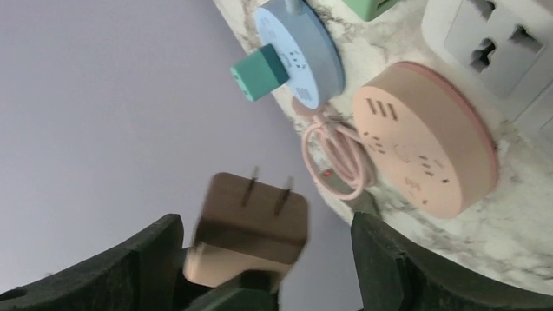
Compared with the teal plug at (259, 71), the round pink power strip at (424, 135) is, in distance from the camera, closer.
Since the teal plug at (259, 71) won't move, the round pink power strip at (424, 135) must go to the left in the image to meet it.
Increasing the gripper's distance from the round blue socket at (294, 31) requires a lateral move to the left.
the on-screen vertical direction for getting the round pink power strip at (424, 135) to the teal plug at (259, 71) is up
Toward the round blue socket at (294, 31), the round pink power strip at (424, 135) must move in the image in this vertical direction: up.
